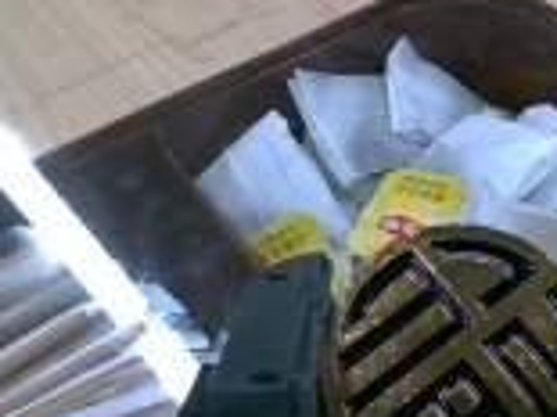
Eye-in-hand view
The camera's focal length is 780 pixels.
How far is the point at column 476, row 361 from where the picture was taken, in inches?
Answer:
3.4 in
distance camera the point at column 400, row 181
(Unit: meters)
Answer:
0.229 m
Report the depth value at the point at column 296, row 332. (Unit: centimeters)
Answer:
8.3 cm
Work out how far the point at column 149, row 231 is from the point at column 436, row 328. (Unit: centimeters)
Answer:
14.8 cm
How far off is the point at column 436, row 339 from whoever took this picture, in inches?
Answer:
3.5 in
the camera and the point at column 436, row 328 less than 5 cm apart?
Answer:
no
